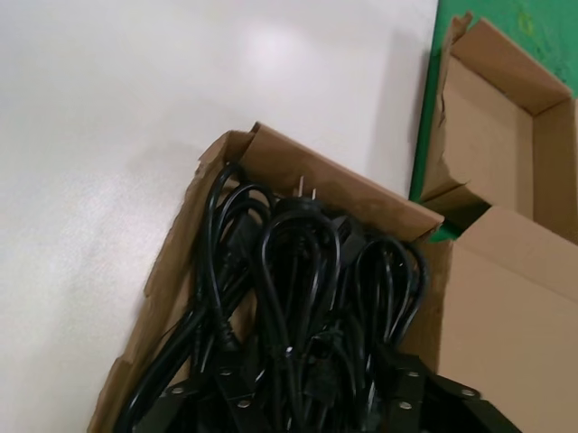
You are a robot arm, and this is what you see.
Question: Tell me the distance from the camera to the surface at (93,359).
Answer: ~21.4 centimetres

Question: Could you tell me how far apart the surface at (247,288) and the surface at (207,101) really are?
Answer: ~16.5 centimetres

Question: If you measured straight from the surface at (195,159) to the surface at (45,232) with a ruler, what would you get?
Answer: ~11.4 centimetres

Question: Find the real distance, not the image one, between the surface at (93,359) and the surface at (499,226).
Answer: ~32.6 centimetres

